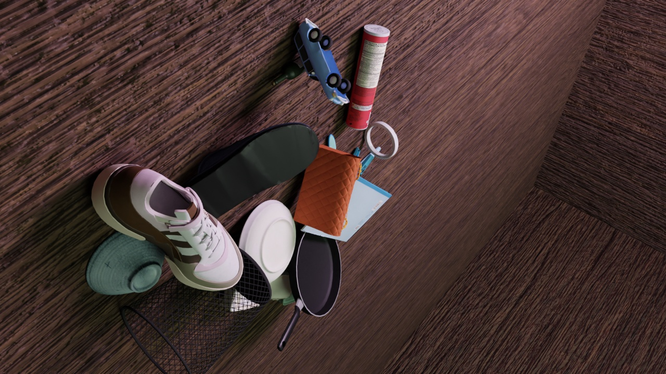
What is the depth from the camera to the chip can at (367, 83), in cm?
99.4
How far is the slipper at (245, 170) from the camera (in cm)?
81.6
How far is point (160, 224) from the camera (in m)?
0.66
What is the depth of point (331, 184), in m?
0.99
